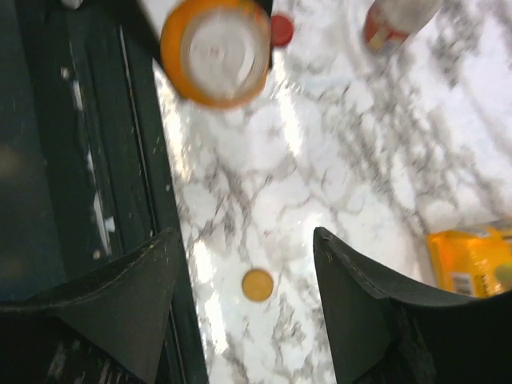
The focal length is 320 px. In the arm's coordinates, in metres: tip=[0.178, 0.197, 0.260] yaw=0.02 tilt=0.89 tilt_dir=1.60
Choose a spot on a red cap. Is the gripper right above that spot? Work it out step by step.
Red cap: pixel (282, 24)
Where the gripper would land: (255, 212)
Error right in the image ≈ 0.036 m
Error up in the image ≈ 0.239 m
Image right, in the arm's axes = (cos(yaw), sin(yaw)) = (cos(0.02), sin(0.02)) = (1.000, 0.020)
Image up, in the arm's axes = (-sin(yaw), cos(yaw)) = (-0.020, 1.000)
Move = error right · image right + error up · image up = 0.036 · (1.000, 0.020) + 0.239 · (-0.020, 1.000) = (0.031, 0.240) m
Goal = tip + move = (0.178, 0.197) + (0.031, 0.240) = (0.209, 0.437) m
Distance to move = √(0.031² + 0.240²) = 0.242 m
Lined up (within 0.02 m)? 0.242 ≥ 0.02, so no
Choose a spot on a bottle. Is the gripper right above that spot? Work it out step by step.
Bottle: pixel (394, 20)
Where the gripper would land: (255, 212)
Error right in the image ≈ 0.151 m
Error up in the image ≈ 0.206 m
Image right, in the arm's axes = (cos(yaw), sin(yaw)) = (cos(0.02), sin(0.02)) = (1.000, 0.020)
Image up, in the arm's axes = (-sin(yaw), cos(yaw)) = (-0.020, 1.000)
Move = error right · image right + error up · image up = 0.151 · (1.000, 0.020) + 0.206 · (-0.020, 1.000) = (0.147, 0.209) m
Goal = tip + move = (0.178, 0.197) + (0.147, 0.209) = (0.325, 0.406) m
Distance to move = √(0.147² + 0.209²) = 0.256 m
Lined up (within 0.02 m)? 0.256 ≥ 0.02, so no
